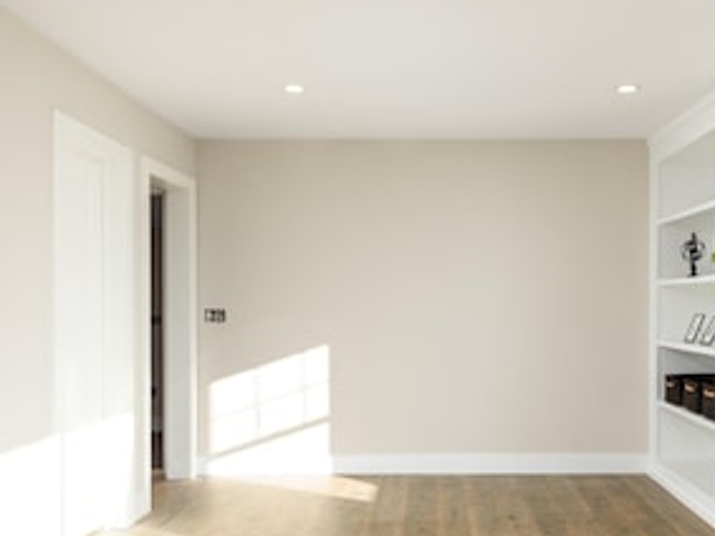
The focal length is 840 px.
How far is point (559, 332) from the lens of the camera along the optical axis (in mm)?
6152

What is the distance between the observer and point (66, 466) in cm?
457

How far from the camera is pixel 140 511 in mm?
5128

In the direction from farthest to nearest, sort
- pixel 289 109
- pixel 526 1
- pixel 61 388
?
pixel 289 109 > pixel 61 388 > pixel 526 1

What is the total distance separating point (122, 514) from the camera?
4950mm

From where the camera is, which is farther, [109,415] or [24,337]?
[109,415]

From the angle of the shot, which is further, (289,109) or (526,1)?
(289,109)

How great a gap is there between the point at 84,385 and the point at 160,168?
151cm

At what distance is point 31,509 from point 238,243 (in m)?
2.87

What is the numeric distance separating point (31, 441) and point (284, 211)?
9.55ft

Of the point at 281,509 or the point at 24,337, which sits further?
the point at 281,509

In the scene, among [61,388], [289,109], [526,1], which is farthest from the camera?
[289,109]

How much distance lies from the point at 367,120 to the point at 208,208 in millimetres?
1462

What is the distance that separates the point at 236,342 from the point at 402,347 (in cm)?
123

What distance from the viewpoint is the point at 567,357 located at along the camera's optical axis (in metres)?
6.14

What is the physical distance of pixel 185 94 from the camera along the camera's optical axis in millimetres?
5048

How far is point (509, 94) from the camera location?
491cm

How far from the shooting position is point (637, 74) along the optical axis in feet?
14.5

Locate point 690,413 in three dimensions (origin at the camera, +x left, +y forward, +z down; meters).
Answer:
(-2.18, 5.25, 0.95)

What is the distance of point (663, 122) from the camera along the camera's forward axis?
560 centimetres

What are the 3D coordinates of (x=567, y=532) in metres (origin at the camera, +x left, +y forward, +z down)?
(-1.18, 4.55, 1.48)

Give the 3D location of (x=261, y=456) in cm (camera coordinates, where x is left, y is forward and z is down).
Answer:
(69, 626, 140)

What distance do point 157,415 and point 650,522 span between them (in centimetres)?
418
